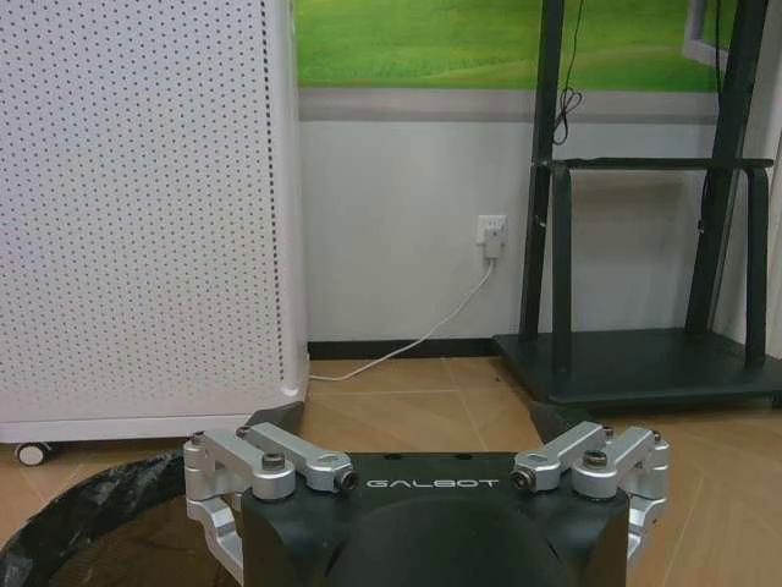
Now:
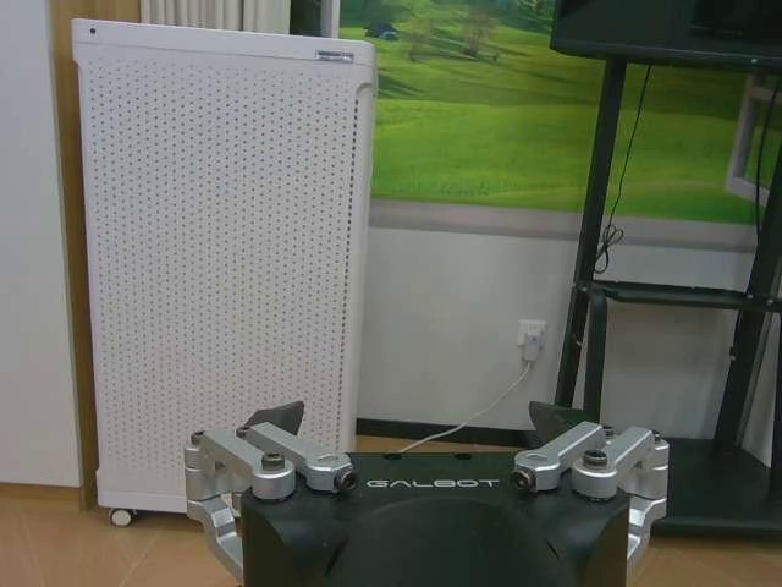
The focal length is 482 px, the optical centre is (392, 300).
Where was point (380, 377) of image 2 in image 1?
[332, 293]
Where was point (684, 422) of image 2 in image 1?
[655, 311]
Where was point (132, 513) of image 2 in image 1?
[44, 448]
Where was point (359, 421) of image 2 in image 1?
[309, 344]
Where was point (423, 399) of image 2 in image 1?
[381, 313]
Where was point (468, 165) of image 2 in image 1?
[407, 42]
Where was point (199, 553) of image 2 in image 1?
hidden
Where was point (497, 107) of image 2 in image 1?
out of view
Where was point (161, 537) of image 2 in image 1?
[83, 472]
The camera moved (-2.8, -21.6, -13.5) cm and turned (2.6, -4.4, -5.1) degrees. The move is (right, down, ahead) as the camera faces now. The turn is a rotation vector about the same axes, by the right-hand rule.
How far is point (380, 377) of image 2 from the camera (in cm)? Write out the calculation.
In image 1: (332, 293)
Lens distortion: small
Corrected for the turn = (332, 293) rotated by (-2.6, 4.4, 5.1) degrees = (369, 311)
Disparity in y = 311 - 377 = -66 px
Pixels from centre = 311 - 300 = 11 px
Depth = (focal length * move down - pixels from centre * move ahead) / disparity = (482 * (-21.6) - 11 * (-13.5)) / (-66) = (-10411.2 - (-148.5)) / (-66) = -10262.7 / (-66) = 155.5 cm
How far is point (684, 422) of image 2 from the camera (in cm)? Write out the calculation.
In image 1: (655, 311)
Lens distortion: small
Corrected for the turn = (655, 311) rotated by (-2.6, 4.4, 5.1) degrees = (703, 360)
Disparity in y = 360 - 422 = -62 px
Pixels from centre = 360 - 300 = 60 px
Depth = (focal length * move down - pixels from centre * move ahead) / disparity = (482 * (-21.6) - 60 * (-13.5)) / (-62) = (-10411.2 - (-810)) / (-62) = -9601.2 / (-62) = 154.9 cm
